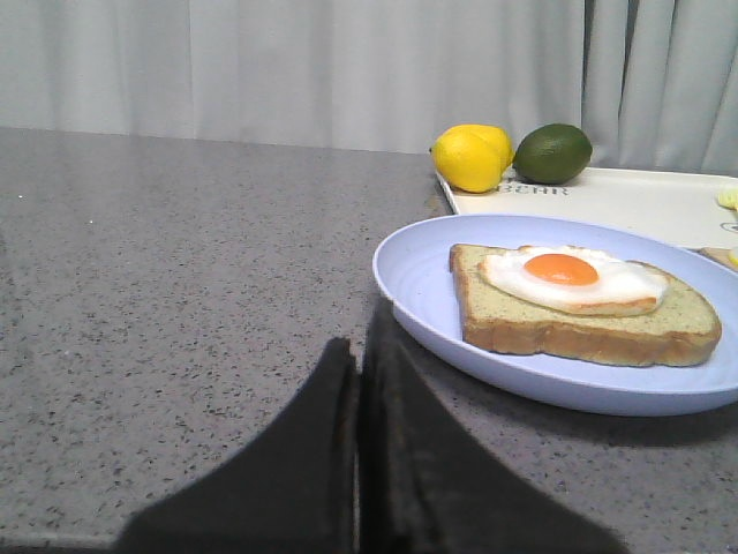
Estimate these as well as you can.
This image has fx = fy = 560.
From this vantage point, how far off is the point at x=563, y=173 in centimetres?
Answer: Around 62.4 cm
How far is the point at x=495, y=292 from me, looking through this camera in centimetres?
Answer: Around 31.8 cm
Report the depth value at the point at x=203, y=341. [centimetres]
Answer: Around 30.1 cm
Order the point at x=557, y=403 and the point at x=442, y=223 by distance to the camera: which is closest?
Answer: The point at x=557, y=403
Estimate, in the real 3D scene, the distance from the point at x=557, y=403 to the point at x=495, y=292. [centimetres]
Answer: Around 8.5 cm
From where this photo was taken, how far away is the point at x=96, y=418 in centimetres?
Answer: Around 24.0 cm
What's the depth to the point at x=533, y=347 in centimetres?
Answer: Around 29.3 cm
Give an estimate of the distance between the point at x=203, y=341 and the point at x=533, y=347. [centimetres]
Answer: Around 17.3 cm
